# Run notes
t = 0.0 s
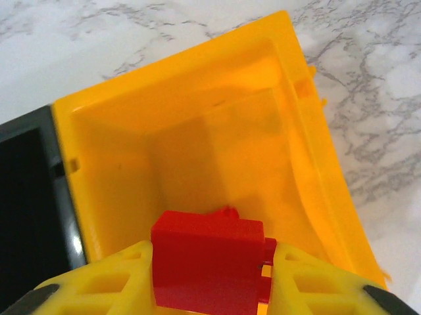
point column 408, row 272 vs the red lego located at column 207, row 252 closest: the red lego located at column 207, row 252
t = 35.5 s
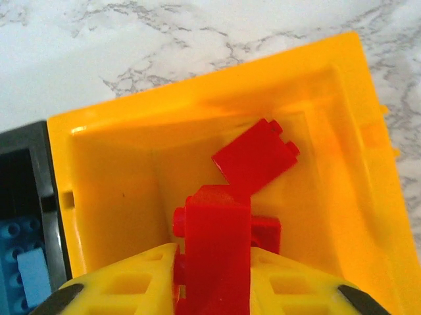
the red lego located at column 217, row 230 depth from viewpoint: 0.08 m
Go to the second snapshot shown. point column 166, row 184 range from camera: 0.17 m
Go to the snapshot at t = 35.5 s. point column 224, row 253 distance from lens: 0.08 m
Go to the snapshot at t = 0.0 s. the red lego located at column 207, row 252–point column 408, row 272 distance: 0.15 m
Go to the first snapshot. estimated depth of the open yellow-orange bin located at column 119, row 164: 0.15 m
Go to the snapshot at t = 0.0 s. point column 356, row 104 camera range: 0.17 m
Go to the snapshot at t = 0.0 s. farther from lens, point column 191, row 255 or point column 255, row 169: point column 255, row 169
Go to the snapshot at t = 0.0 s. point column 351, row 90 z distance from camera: 0.17 m
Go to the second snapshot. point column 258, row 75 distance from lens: 0.09 m
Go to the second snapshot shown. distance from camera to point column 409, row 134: 0.15 m
